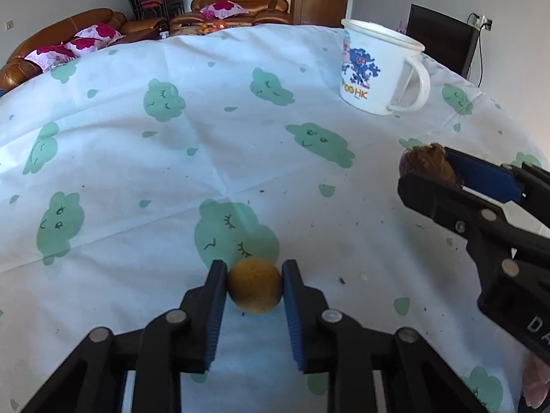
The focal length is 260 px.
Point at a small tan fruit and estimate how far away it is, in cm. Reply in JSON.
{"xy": [255, 291], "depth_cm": 10.5}
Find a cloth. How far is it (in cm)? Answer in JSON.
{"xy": [186, 168], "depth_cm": 18.4}
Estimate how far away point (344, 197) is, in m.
0.17
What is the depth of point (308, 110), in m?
0.25
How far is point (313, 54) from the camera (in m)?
0.29
